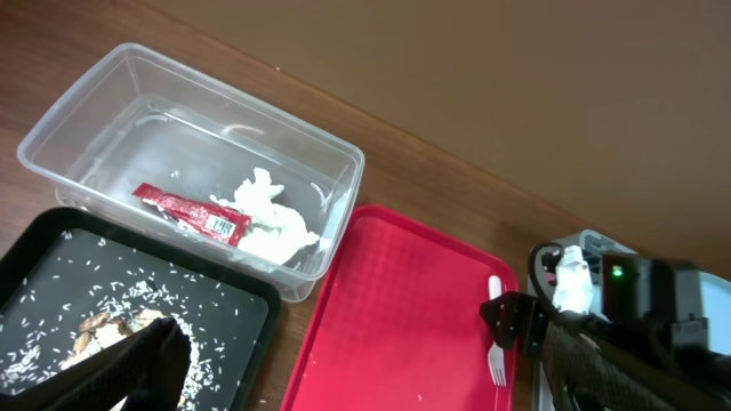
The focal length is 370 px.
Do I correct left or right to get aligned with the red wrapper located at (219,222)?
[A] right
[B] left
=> [B]
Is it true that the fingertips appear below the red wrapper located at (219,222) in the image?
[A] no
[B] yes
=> [B]
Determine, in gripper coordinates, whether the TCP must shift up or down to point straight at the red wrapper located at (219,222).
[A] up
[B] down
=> [B]
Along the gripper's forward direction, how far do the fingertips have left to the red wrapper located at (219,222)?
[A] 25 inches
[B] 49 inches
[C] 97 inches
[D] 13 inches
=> [D]
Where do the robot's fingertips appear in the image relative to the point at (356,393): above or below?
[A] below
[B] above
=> [B]
